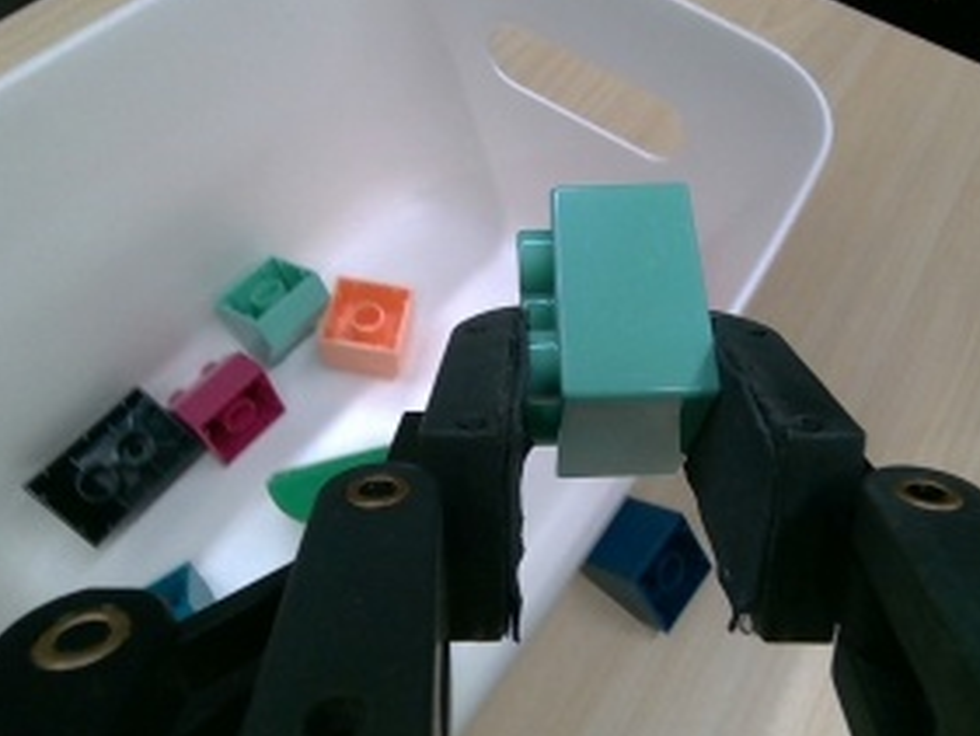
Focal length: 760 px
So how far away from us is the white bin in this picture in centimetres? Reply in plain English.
The camera sees the white bin at a depth of 28 cm.

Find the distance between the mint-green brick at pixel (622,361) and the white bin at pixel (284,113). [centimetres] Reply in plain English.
A string stretched from the mint-green brick at pixel (622,361) to the white bin at pixel (284,113) would measure 24 cm.

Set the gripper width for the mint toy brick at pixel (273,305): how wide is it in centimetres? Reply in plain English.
The mint toy brick at pixel (273,305) measures 4 cm across.

